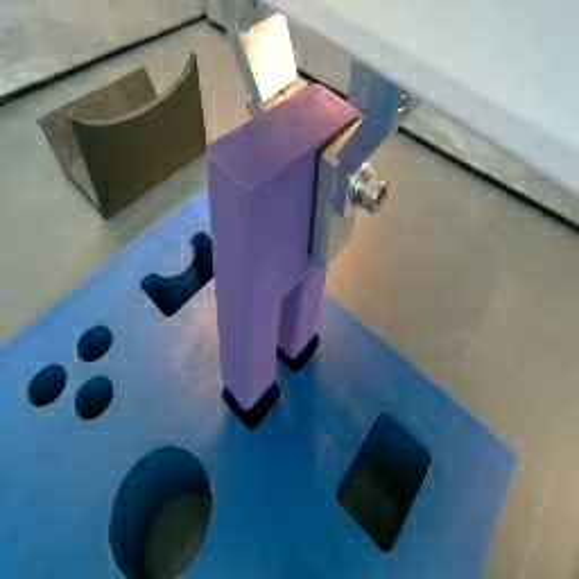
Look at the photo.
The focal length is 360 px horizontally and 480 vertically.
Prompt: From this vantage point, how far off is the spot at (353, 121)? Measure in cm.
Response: About 12.7 centimeters

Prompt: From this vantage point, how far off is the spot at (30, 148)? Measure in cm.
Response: About 37.9 centimeters

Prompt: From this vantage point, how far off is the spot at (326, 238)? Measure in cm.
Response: About 13.6 centimeters

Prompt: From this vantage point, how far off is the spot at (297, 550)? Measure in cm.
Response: About 14.5 centimeters

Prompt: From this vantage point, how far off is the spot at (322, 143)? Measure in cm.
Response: About 12.1 centimeters

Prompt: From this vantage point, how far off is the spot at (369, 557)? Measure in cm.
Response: About 14.4 centimeters

